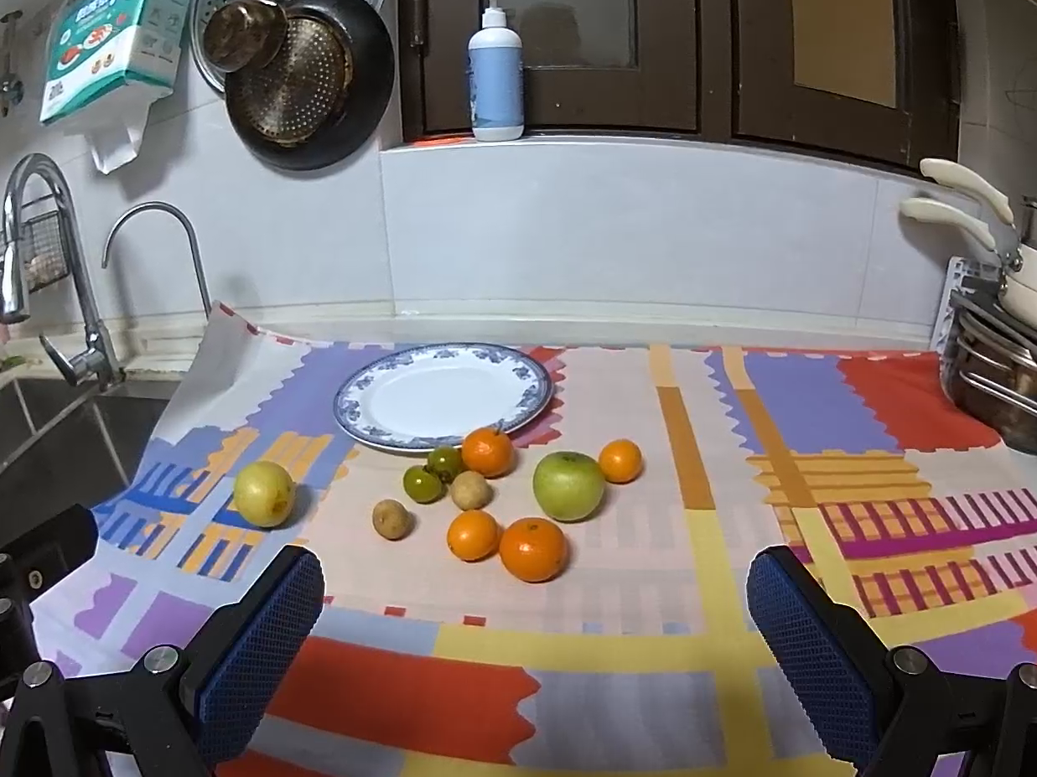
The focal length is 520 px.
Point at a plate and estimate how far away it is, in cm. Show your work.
Pixel: (418, 398)
Endpoints: (336, 418), (546, 371)
Apparent span = √((546 − 336)² + (418 − 371)²) = 215 px
Real span ≈ 21.7 cm
Distance from the camera = focal length × real span ÷ apparent span = 520 × 21.7 ÷ 215 = 52.5 cm
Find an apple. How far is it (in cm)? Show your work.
Pixel: (567, 482)
Endpoints: (533, 486), (604, 486)
Apparent span = 604 − 533 = 71 px
Real span ≈ 4.8 cm
Distance from the camera = focal length × real span ÷ apparent span = 520 × 4.8 ÷ 71 = 35.2 cm
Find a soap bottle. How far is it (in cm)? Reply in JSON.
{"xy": [493, 50], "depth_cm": 46.3}
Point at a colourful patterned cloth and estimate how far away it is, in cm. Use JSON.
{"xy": [469, 735], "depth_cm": 21.5}
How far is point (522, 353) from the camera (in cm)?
58.9
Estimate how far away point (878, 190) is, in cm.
48.2
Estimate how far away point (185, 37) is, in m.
0.436
